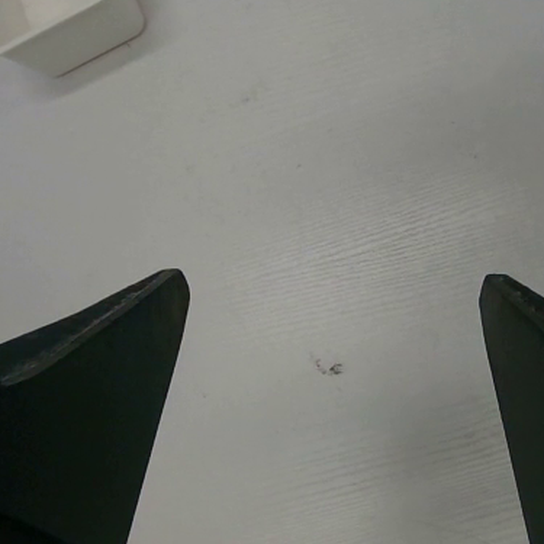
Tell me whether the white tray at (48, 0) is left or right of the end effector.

left

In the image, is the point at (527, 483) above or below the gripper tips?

below

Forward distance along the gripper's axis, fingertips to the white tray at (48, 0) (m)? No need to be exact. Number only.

0.31

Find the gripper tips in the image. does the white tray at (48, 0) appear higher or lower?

higher

